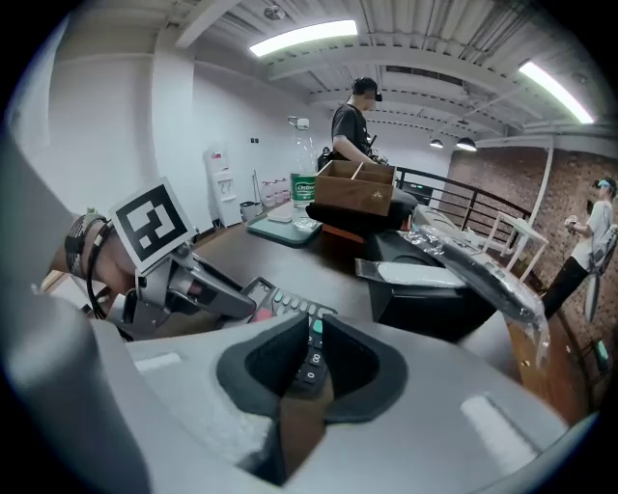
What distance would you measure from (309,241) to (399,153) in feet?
20.897

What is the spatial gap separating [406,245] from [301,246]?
0.808 ft

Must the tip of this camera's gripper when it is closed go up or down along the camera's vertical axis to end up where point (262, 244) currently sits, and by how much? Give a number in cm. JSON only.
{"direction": "up", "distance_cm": 5.1}

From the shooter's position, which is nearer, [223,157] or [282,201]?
[223,157]

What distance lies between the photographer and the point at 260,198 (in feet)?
10.031

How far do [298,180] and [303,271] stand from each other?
10.16 inches

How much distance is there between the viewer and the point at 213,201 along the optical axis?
2.082 meters

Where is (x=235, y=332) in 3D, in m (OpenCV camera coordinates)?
(-0.045, 0.051, 0.071)

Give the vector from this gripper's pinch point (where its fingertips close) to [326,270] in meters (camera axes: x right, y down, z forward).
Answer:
(0.039, 0.004, 0.202)

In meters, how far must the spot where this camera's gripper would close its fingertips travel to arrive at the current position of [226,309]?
0.111

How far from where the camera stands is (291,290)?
0.261m

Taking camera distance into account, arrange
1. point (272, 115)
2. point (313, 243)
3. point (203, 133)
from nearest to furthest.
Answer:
point (313, 243), point (203, 133), point (272, 115)

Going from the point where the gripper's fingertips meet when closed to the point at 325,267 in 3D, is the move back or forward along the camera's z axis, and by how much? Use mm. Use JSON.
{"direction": "forward", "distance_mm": 210}

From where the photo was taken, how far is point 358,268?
186 mm

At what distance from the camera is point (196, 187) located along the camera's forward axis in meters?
1.775

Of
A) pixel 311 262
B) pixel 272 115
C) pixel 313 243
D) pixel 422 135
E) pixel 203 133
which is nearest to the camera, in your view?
pixel 311 262

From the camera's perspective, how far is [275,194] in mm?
3340

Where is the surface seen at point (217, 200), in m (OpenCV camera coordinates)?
(-1.498, -0.697, 2.033)

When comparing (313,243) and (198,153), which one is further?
(198,153)

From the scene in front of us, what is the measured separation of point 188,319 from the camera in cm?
19.1

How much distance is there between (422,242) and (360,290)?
0.150m

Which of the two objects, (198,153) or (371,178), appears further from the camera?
(198,153)

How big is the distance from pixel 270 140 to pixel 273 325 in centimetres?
383.9

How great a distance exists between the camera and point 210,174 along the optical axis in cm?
185.5

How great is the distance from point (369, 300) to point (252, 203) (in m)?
2.802

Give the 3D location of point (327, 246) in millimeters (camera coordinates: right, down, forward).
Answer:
(42, 7, 383)

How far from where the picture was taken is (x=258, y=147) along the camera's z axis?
2677 mm
